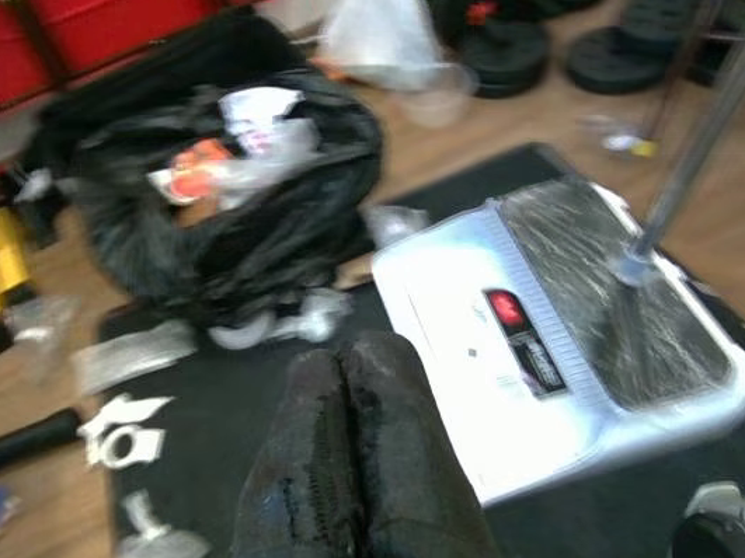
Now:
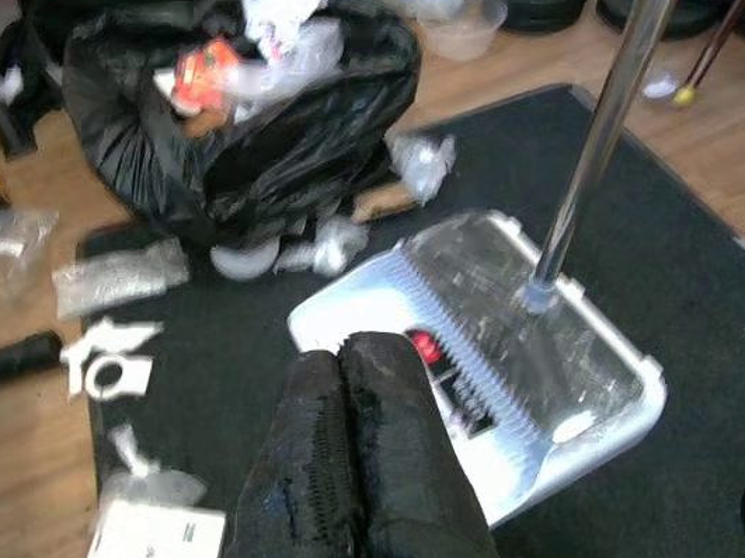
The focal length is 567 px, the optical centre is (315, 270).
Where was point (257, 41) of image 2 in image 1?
[238, 137]
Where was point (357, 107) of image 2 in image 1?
[330, 189]
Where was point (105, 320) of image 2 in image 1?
[118, 395]
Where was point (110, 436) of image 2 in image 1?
[123, 504]
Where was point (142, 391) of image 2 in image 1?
[151, 459]
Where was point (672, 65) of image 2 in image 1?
[632, 117]
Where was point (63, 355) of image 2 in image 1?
[81, 430]
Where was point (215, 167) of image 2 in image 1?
[207, 253]
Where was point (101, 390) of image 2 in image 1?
[115, 460]
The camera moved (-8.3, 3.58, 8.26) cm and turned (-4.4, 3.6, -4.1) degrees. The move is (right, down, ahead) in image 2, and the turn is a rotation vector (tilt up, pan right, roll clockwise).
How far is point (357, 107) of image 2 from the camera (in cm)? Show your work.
Same point in image 1: (330, 189)
Lens distortion: small
Corrected for the turn = (330, 189) rotated by (4.4, -3.6, 4.1) degrees = (302, 144)
Disparity in x = 302 - 357 = -55 px
Pixels from centre = 302 - 315 = -13 px
Depth = (focal length × move right - pixels from centre × move ahead) / disparity = (567 × (-8.3) - (-13) × 8.26) / (-55) = (-4706.1 - (-107.38)) / (-55) = -4598.72 / (-55) = 83.6 cm
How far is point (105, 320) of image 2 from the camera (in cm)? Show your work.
Same point in image 1: (118, 395)
Lens distortion: small
Corrected for the turn = (118, 395) rotated by (4.4, -3.6, 4.1) degrees = (73, 337)
Disparity in x = 73 - 105 = -32 px
Pixels from centre = 73 - 315 = -242 px
Depth = (focal length × move right - pixels from centre × move ahead) / disparity = (567 × (-8.3) - (-242) × 8.26) / (-32) = (-4706.1 - (-1998.92)) / (-32) = -2707.18 / (-32) = 84.6 cm
